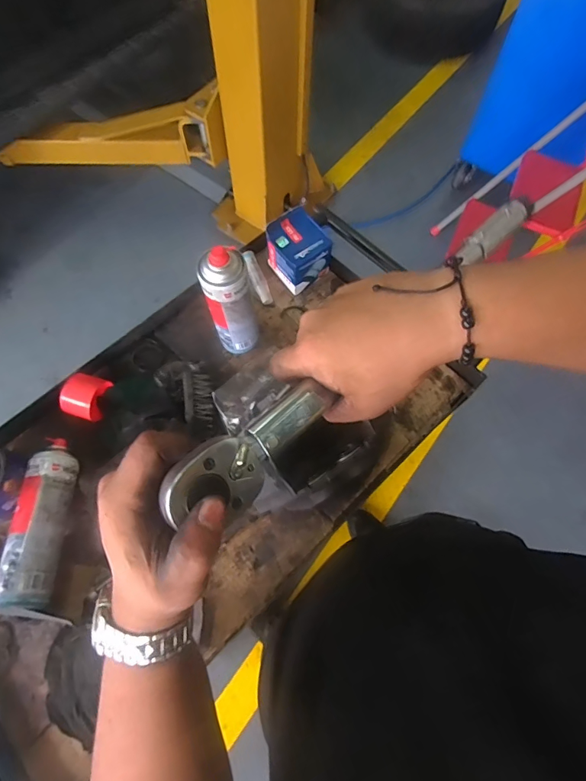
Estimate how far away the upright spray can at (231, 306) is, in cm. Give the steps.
Endpoints: (213, 247), (248, 352)
Real size: about 16.1 cm
Size in pixels = sqrt((248 - 213)^2 + (352 - 247)^2) = 111 px
Focal length: about 430 px
Distance from the camera = focal length * real size / size in pixels = 430 * 16.1 / 111 = 62.4 cm
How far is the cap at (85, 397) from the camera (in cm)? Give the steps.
Endpoints: (58, 398), (102, 414)
Real size: about 7.2 cm
Size in pixels = sqrt((102 - 58)^2 + (414 - 398)^2) = 47 px
Distance from the camera = focal length * real size / size in pixels = 430 * 7.2 / 47 = 65.9 cm
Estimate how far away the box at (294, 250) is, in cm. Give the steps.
Endpoints: (270, 223), (316, 279)
Real size: about 12.6 cm
Size in pixels = sqrt((316 - 270)^2 + (279 - 223)^2) = 72 px
Distance from the camera = focal length * real size / size in pixels = 430 * 12.6 / 72 = 75.2 cm
